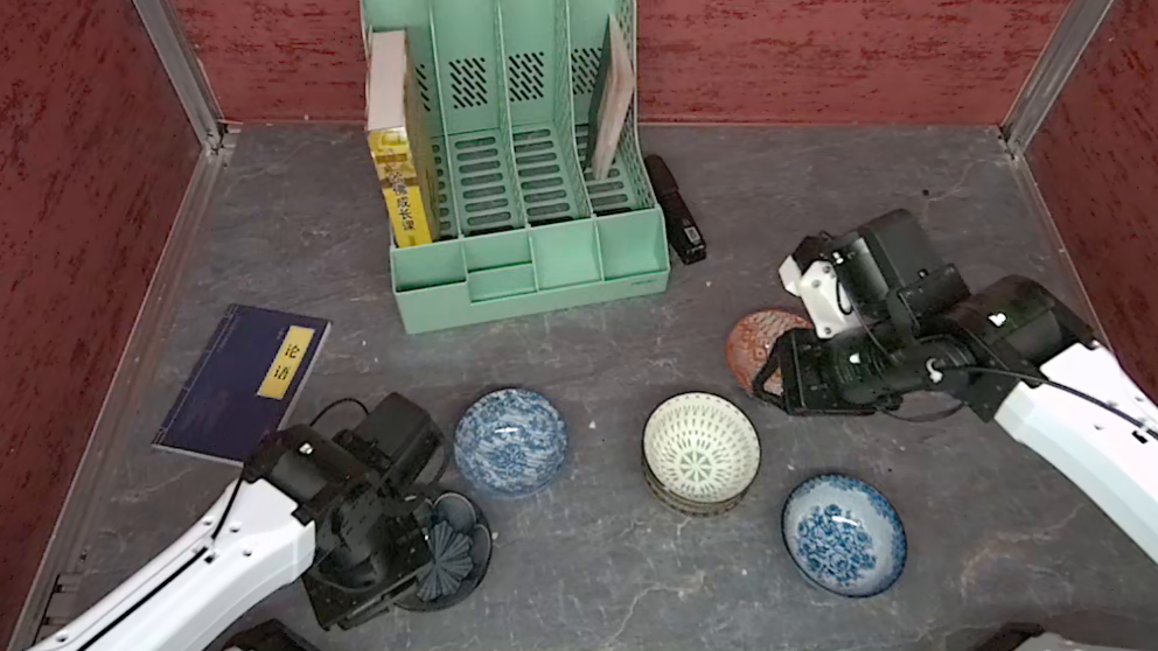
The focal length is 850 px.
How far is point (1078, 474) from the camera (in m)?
0.493
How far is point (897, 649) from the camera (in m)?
0.804
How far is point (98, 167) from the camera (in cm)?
99.0
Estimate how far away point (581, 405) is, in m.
0.957
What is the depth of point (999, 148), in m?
1.230
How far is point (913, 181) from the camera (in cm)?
117.8
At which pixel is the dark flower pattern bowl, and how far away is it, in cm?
(455, 530), 84.4 cm
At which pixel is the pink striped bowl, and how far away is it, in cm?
(725, 505), 81.7 cm
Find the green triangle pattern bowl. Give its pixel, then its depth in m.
(700, 446), 0.884 m
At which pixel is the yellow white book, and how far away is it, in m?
(386, 53), 0.933 m
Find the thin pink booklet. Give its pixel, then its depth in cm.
(621, 71), 104.0 cm
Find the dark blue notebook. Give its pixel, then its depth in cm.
(251, 377), 97.2 cm
